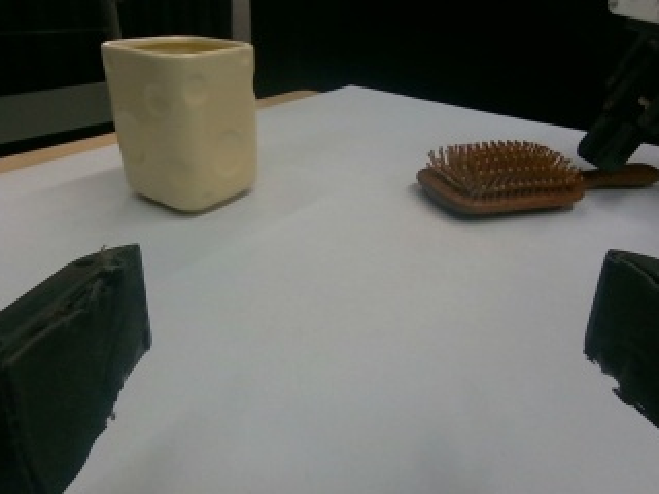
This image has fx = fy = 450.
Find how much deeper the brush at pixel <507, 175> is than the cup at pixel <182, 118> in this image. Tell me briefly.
65 mm behind.
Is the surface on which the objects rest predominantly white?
Yes, it is.
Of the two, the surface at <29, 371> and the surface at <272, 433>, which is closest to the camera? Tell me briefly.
It looks like the surface at <29, 371> is nearer.
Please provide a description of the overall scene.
A pale yellow container with rounded dimples and a brown bristled brush rest on a white surface. Dark, worn gripper fingers appear at the left and right edges in the foreground. The background is mostly dark.
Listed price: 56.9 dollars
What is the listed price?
The listed price is 56.9 dollars.
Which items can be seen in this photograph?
The photograph shows a pale yellow cup-like container, a brown brush, a white tabletop, and dark gripper parts.
